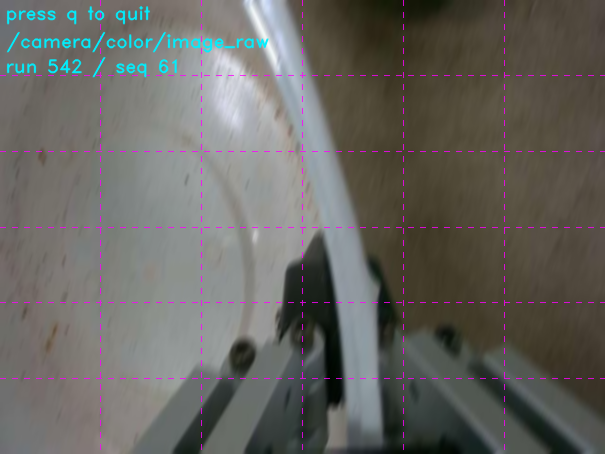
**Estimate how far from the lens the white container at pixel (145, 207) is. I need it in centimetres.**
18.2 centimeters.

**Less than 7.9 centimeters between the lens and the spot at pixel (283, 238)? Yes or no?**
No.

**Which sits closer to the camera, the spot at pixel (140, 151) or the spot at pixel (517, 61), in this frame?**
The spot at pixel (140, 151).

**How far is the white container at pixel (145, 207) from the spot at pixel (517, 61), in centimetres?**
69.9 centimeters.

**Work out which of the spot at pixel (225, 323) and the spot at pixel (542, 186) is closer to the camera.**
The spot at pixel (225, 323).

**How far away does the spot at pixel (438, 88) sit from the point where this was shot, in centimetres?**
63.9 centimeters.

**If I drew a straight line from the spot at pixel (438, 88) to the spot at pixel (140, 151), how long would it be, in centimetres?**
62.3 centimeters.

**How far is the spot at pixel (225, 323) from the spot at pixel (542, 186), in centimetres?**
68.8 centimeters.

